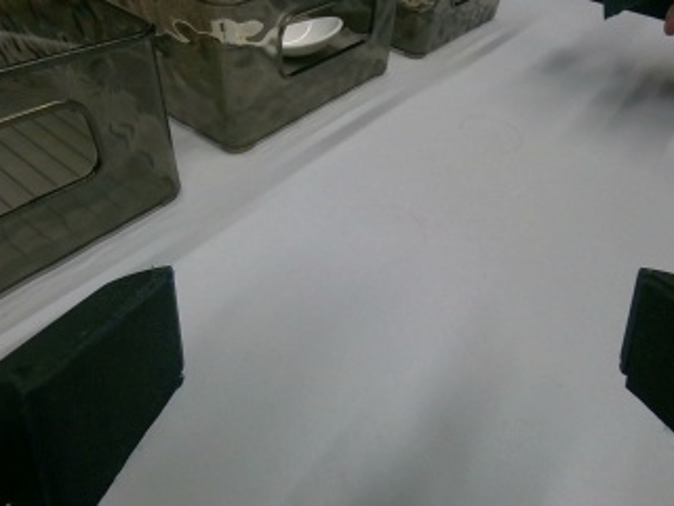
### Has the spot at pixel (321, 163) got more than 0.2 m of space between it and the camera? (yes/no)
Yes.

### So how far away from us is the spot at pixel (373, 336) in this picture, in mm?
Around 178 mm.

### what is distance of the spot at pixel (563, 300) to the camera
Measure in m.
Around 0.196 m.

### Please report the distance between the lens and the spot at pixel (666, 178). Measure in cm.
Around 26.7 cm.

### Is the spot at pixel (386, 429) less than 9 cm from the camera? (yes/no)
No.

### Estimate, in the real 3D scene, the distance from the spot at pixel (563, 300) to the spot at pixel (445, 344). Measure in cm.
Around 6.2 cm.

